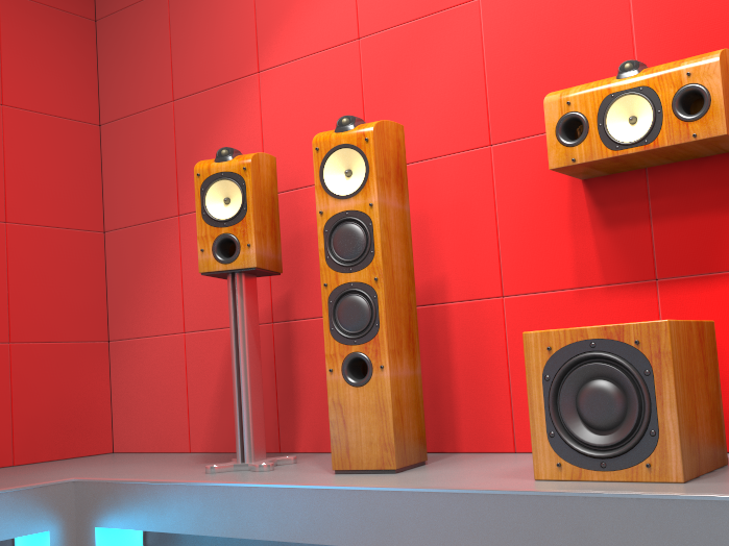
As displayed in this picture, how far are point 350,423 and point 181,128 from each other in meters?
1.82

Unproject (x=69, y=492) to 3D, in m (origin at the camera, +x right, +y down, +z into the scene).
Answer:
(-0.96, 0.71, 2.99)

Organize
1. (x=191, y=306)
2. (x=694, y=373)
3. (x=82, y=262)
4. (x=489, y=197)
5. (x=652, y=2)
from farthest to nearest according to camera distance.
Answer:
(x=82, y=262)
(x=191, y=306)
(x=489, y=197)
(x=652, y=2)
(x=694, y=373)

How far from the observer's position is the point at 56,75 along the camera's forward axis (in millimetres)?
4112

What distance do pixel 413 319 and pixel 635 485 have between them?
3.04 feet

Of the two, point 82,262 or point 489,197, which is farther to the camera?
point 82,262

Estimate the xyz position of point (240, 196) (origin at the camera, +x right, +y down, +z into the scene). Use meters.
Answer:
(-0.40, -0.25, 2.98)

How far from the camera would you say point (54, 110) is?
408 cm

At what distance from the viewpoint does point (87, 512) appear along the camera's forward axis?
2.96m

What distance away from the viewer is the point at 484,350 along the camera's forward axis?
3023mm

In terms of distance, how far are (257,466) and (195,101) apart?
5.63ft

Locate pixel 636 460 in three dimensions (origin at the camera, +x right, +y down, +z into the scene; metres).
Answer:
(0.61, 0.42, 2.08)

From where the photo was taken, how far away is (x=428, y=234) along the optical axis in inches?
125

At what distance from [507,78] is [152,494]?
5.66 ft

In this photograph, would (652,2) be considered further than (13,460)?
No

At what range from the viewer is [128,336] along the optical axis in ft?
13.4

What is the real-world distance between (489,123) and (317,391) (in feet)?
3.81

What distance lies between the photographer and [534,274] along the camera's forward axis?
2930 mm

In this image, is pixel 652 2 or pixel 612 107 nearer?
pixel 612 107

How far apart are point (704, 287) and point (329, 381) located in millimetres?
1098

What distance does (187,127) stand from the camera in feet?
12.8

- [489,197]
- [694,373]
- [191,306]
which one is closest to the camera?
[694,373]

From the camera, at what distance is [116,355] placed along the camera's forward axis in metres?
4.13
